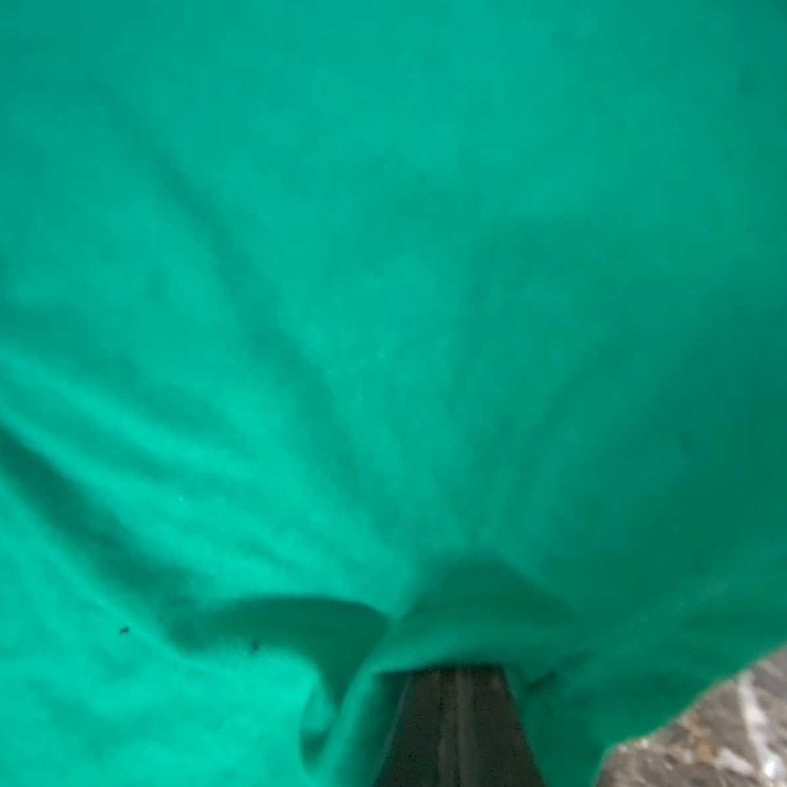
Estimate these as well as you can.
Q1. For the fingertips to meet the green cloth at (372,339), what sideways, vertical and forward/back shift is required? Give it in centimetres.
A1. Should be 1.6 cm left, 6.0 cm up and 1.5 cm forward.

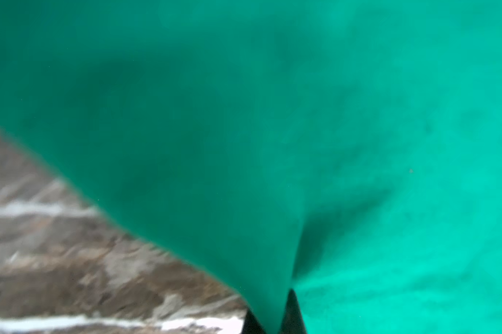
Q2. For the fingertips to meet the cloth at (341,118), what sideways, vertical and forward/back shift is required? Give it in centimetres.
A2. Should be 2.0 cm right, 6.7 cm up and 0.6 cm forward.

